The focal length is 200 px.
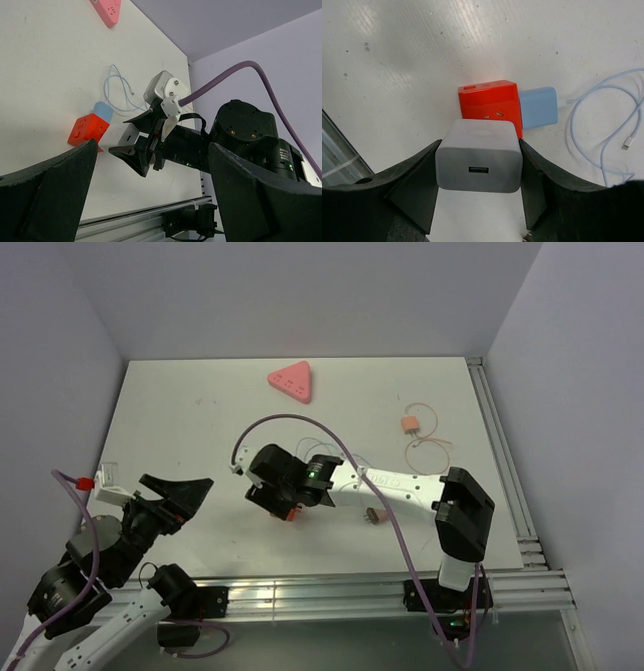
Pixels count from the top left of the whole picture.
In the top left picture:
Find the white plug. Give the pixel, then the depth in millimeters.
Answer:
[119, 136], 340 millimeters

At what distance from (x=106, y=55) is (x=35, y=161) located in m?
0.330

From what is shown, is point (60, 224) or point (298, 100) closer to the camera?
point (60, 224)

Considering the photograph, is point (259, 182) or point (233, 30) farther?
point (233, 30)

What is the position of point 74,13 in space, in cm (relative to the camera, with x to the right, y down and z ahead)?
(-21.1, -26.7, 48.0)

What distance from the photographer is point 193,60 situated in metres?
1.076

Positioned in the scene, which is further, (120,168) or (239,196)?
(120,168)

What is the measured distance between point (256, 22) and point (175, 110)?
33.15 inches

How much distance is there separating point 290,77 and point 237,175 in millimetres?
894

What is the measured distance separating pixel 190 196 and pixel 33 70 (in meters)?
0.651

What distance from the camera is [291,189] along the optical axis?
6.3 cm

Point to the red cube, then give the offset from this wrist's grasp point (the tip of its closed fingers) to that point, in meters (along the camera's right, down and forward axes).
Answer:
(86,128), offset (-0.137, -0.005, 0.231)

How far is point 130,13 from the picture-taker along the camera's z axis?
2.238 ft

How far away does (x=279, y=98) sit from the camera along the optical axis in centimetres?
81.2

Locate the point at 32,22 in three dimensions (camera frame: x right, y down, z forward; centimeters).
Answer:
(-25.7, -19.9, 38.9)

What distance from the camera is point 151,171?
0.597 meters

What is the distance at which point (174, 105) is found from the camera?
0.214 meters

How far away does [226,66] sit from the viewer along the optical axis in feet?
3.213

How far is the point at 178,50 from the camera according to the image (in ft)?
3.140
